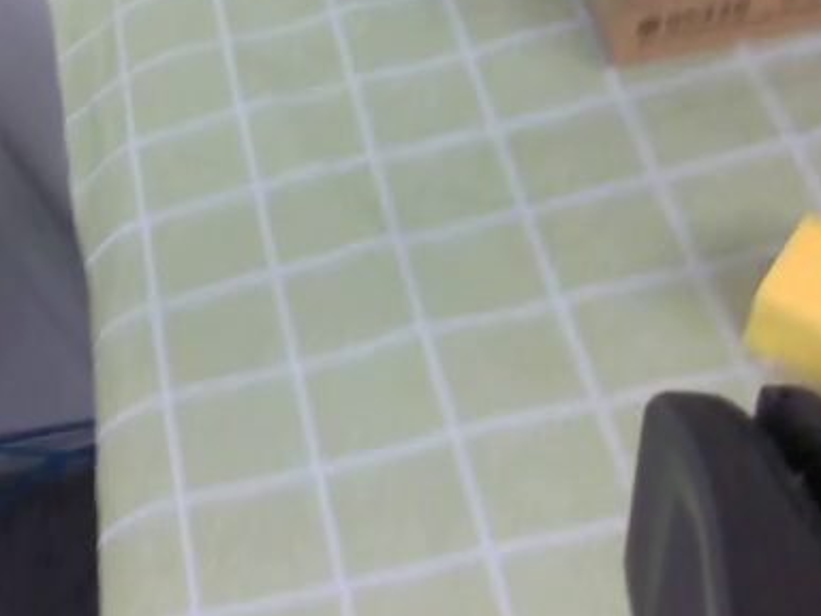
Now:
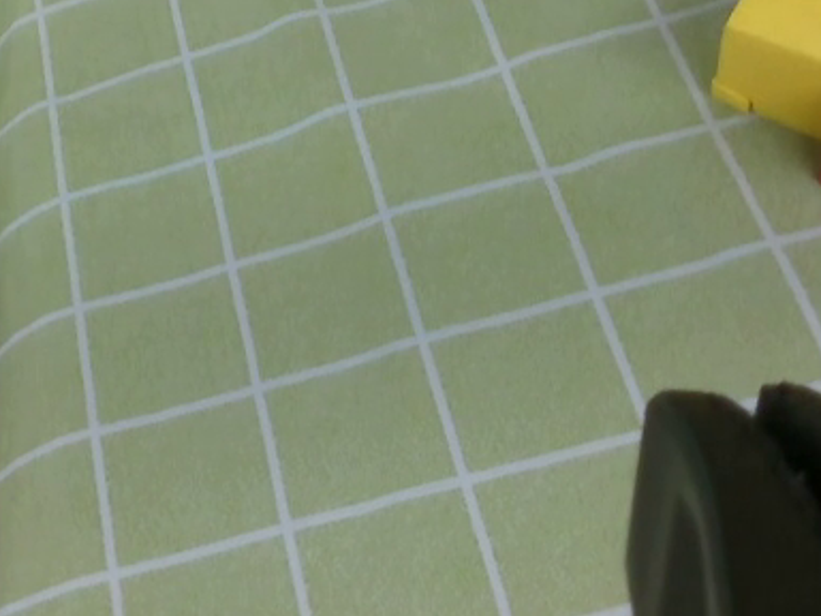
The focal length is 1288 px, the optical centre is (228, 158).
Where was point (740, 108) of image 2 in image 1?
[768, 356]
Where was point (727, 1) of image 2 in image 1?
[758, 253]
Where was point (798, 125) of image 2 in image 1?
[818, 376]
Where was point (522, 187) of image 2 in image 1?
[575, 416]
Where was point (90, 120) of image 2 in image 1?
[188, 325]
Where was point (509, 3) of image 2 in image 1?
[564, 242]
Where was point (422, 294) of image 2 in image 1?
[486, 510]
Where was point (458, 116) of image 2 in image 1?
[518, 345]
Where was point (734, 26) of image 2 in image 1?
[763, 293]
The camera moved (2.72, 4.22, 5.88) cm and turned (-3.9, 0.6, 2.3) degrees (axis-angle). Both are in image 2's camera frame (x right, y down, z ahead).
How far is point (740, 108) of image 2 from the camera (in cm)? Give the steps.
Same point in image 1: (768, 356)
Lens distortion: small
Corrected for the turn = (768, 356) rotated by (3.9, -0.6, -2.3) degrees = (754, 245)
Shift in y = 245 - 108 = 137 px
Pixels from centre = 245 - 158 = 87 px
Depth = (focal length * move down - pixels from centre * move ahead) / shift = (1288 * 4.22 - 87 * 5.88) / 137 = (5435.36 - 511.56) / 137 = 4923.8 / 137 = 35.9 cm
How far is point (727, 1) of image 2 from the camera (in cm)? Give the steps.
Same point in image 1: (758, 253)
Lens distortion: small
Corrected for the turn = (758, 253) rotated by (3.9, -0.6, -2.3) degrees = (743, 144)
Shift in y = 144 - 1 = 143 px
Pixels from centre = 144 - 158 = -14 px
Depth = (focal length * move down - pixels from centre * move ahead) / shift = (1288 * 4.22 - (-14) * 5.88) / 143 = (5435.36 - (-82.32)) / 143 = 5517.68 / 143 = 38.6 cm
